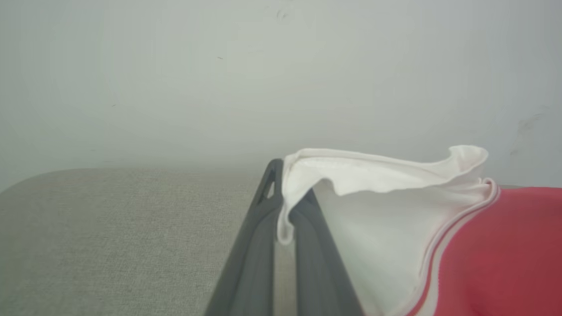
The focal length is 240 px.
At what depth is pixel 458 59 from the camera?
509mm

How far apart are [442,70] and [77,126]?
0.81 metres

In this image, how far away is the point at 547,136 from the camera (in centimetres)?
64.5

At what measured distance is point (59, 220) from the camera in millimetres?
310

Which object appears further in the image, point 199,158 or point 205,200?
point 199,158

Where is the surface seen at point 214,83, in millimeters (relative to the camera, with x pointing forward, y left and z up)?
(503, 137, 155)

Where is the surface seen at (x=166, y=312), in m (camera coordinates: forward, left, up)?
(0.229, 0.104, -0.141)

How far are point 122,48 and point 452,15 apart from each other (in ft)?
2.15

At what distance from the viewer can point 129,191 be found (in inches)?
14.57

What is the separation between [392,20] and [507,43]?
291mm

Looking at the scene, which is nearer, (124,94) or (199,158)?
(124,94)

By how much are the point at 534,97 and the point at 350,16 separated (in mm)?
556

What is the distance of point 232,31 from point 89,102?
333 mm

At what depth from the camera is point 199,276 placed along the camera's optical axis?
262mm

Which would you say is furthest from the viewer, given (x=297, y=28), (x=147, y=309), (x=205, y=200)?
(x=297, y=28)

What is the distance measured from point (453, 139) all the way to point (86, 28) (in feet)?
2.80

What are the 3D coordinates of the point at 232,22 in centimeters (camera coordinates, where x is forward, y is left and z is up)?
(44.5, 9.1, 25.2)

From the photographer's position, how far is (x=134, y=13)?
16.84 inches

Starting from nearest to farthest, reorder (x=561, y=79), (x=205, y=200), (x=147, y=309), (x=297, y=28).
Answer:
(x=147, y=309) → (x=205, y=200) → (x=297, y=28) → (x=561, y=79)

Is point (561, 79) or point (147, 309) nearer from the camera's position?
point (147, 309)

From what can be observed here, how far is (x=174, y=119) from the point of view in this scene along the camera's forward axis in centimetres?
54.0

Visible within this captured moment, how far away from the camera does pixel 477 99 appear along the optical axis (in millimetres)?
565

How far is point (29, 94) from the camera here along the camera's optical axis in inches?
19.30
